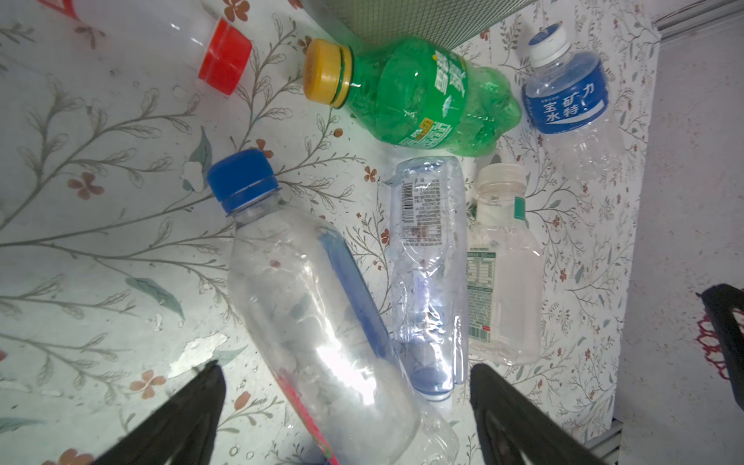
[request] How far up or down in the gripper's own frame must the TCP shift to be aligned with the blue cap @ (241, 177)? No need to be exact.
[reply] For the arm to point straight at the blue cap @ (241, 177), its up/down shift in the end effector's frame is 0.05 m up.
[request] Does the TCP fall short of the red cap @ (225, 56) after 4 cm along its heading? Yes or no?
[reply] Yes
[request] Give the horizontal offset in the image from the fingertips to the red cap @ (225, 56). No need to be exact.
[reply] 0.06 m to the left or so.
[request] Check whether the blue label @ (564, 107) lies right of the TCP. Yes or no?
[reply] Yes
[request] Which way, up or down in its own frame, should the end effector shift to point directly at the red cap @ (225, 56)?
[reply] To aim directly at the red cap @ (225, 56), the end effector must shift, in its own frame, up.
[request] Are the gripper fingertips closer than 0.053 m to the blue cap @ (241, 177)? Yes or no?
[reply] No
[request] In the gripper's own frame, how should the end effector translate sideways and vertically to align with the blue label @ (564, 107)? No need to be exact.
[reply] Aligning the claw with the blue label @ (564, 107) in the tool frame takes 0.21 m to the right and 0.07 m up.
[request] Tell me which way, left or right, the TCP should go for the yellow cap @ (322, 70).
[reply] Left, judging by the image.
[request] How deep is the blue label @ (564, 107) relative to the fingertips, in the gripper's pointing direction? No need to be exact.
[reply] 0.22 m or so.
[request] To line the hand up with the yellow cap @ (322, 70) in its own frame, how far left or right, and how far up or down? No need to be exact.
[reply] You'd move 0.02 m to the left and 0.10 m up.
